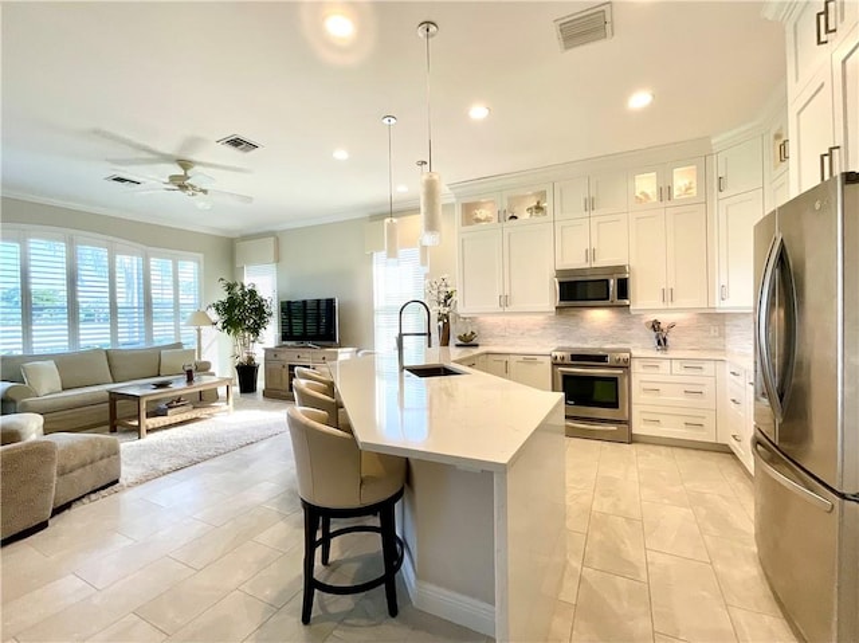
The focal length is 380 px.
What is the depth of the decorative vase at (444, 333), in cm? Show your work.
Edges: (444, 319), (444, 347)
True span: about 36.8 cm
Span in the image = 347 - 319 = 28 px
Distance from the camera = focal length * true span / span in the image = 380 * 36.8 / 28 = 499.4 cm
